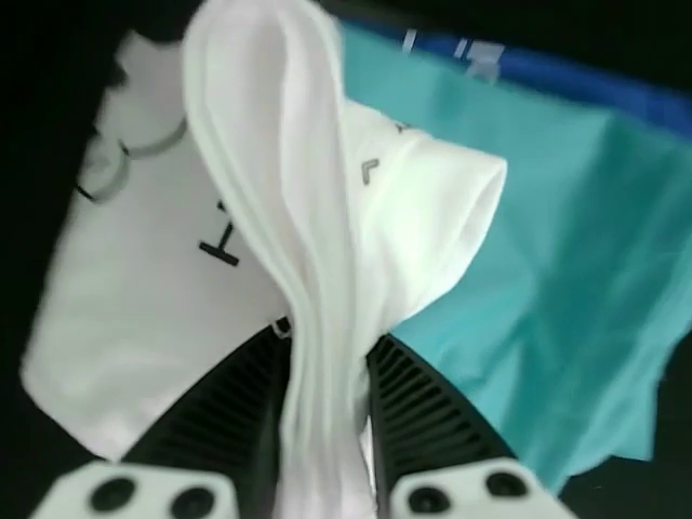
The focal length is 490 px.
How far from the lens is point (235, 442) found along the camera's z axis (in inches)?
2.99

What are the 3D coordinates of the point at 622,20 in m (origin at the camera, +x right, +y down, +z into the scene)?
(0.131, -0.108, 0.229)

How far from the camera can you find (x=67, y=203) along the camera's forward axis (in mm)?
203

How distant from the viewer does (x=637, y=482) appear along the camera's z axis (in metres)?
0.264

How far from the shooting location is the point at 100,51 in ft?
0.649

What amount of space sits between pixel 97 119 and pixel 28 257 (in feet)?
0.211

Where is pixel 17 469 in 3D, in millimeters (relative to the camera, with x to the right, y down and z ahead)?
(-142, 96, 215)

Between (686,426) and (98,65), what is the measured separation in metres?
0.336

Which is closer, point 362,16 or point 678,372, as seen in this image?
point 362,16

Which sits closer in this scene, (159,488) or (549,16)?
(159,488)

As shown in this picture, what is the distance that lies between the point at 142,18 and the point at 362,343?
0.566ft

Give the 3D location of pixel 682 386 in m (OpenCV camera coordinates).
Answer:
(0.182, 0.071, 0.260)

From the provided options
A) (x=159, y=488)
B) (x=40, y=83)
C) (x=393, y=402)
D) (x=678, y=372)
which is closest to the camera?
(x=159, y=488)

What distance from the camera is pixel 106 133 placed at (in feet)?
0.661

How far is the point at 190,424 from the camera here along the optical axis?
0.078m

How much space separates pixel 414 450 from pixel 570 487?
0.762ft

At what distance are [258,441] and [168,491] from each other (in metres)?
0.017

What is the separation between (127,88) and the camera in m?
0.201

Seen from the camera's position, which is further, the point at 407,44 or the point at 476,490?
the point at 407,44

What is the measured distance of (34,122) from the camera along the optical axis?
198mm

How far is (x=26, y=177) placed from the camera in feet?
0.657

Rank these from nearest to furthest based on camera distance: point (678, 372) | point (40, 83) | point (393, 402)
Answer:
point (393, 402) < point (40, 83) < point (678, 372)
